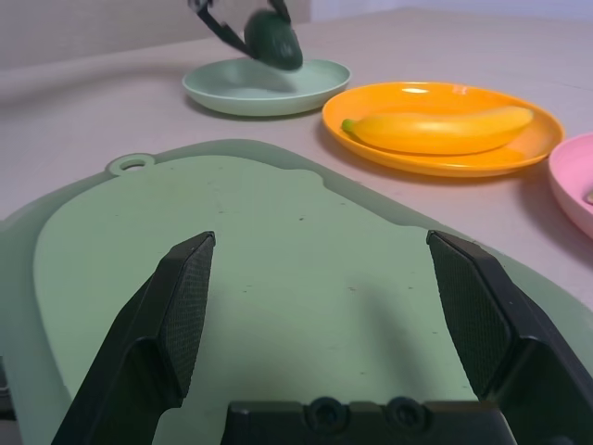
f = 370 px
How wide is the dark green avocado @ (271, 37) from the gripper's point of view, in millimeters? 45 mm
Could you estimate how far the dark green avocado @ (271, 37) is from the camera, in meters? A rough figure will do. 0.35 m
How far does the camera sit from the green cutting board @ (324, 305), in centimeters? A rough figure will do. 17 cm
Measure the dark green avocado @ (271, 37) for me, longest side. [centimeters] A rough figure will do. 7 cm
